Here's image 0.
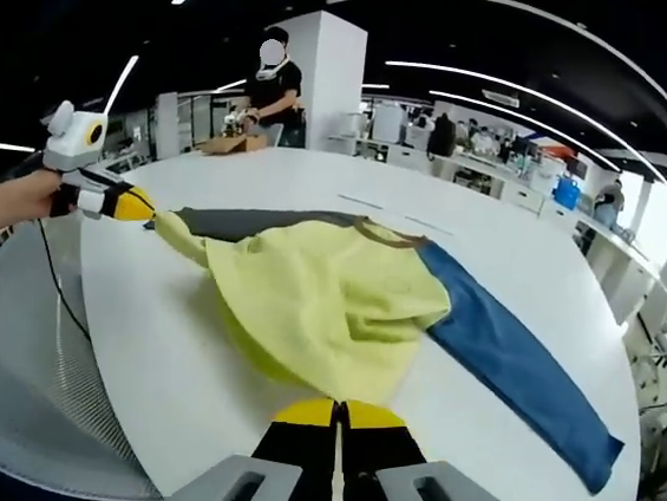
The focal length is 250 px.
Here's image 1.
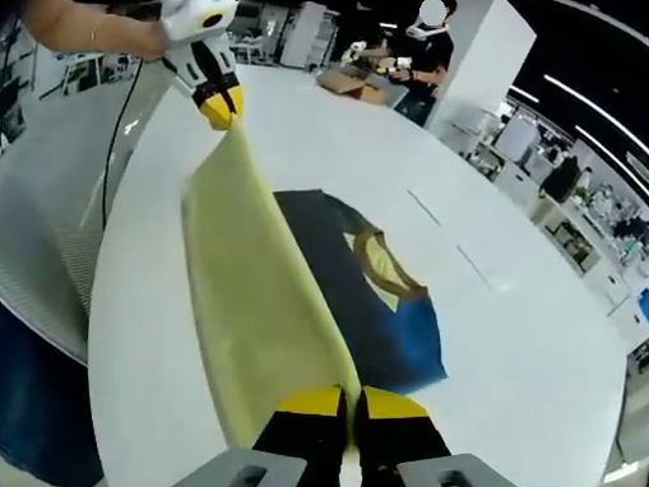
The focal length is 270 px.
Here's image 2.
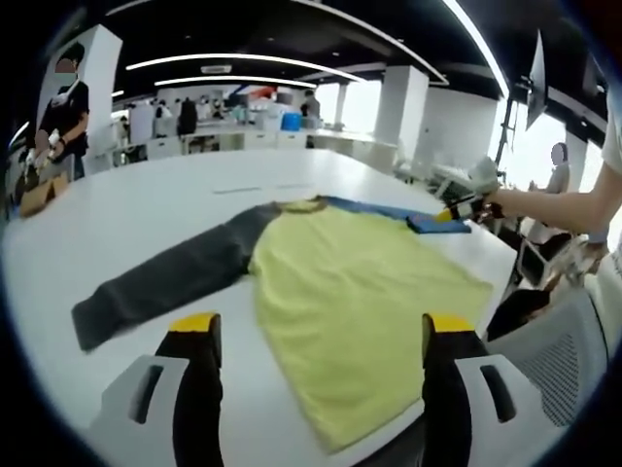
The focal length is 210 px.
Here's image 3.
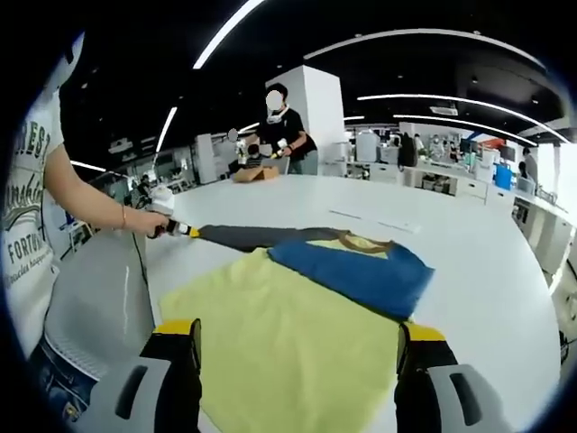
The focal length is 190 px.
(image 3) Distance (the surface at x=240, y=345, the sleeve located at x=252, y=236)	324 mm
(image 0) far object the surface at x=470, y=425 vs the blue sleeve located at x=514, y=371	the blue sleeve located at x=514, y=371
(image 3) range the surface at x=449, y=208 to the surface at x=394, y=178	1666 mm
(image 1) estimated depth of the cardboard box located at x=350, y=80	1254 mm
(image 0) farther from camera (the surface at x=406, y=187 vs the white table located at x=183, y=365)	the surface at x=406, y=187
